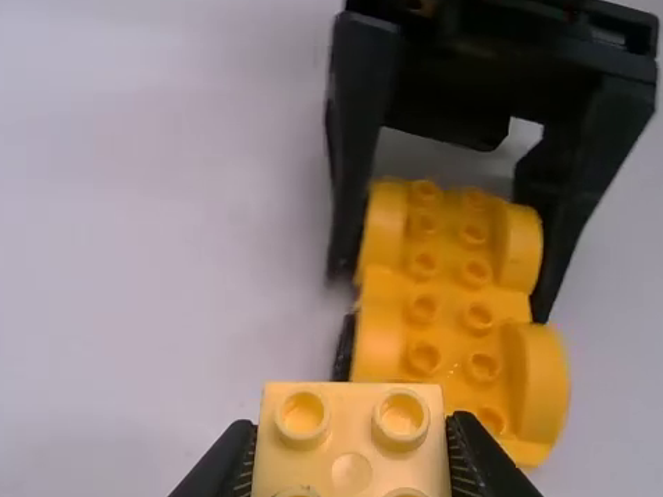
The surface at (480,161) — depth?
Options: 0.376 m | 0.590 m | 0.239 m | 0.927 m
0.239 m
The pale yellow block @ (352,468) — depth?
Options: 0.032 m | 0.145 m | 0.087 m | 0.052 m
0.087 m
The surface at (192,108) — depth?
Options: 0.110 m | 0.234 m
0.234 m
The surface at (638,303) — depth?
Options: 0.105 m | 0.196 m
0.196 m
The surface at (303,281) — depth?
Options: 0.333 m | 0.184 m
0.184 m
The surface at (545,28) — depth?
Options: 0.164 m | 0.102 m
0.164 m
